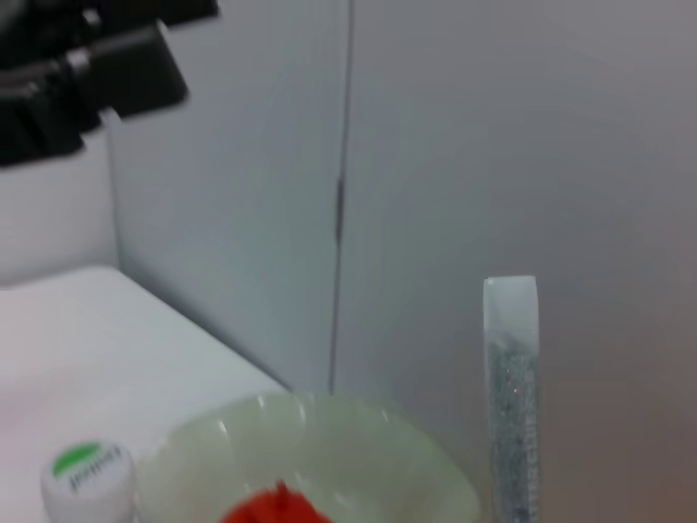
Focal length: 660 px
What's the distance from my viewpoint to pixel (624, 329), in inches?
13.9 inches
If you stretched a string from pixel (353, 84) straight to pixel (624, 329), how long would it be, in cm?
23.5 centimetres
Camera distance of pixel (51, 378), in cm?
59.1 centimetres
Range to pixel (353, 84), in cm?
45.1 centimetres
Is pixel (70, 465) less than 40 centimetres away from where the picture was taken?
yes
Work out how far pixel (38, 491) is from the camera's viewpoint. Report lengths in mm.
471 millimetres
